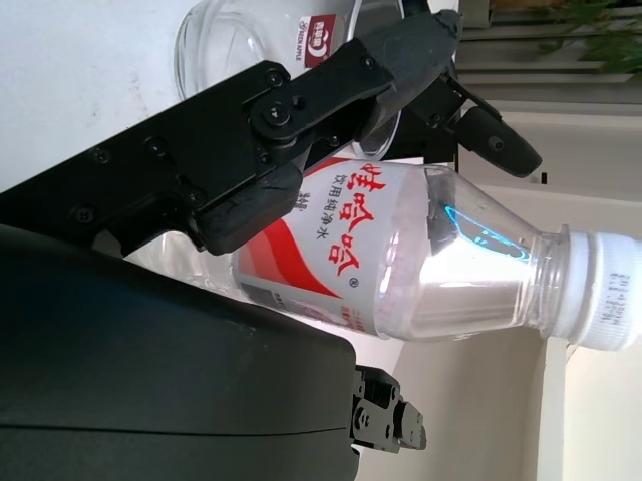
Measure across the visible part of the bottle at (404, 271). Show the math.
Real span ≈ 4.9 cm
Endpoints: (399, 338), (412, 166)
Span in the image = sqrt((412 - 399)^2 + (338 - 166)^2) = 172 px
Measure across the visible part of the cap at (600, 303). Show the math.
Real span ≈ 3.0 cm
Endpoints: (592, 347), (615, 235)
Span in the image = sqrt((615 - 592)^2 + (347 - 235)^2) = 114 px
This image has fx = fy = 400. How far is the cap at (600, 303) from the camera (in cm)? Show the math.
Depth = focal length * real span / span in the image = 400 * 3.0 / 114 = 10.5 cm
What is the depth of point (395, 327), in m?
0.108
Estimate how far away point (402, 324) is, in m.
0.107
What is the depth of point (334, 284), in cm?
10.6
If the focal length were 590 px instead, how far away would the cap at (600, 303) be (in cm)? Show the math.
Depth = focal length * real span / span in the image = 590 * 3.0 / 114 = 15.5 cm
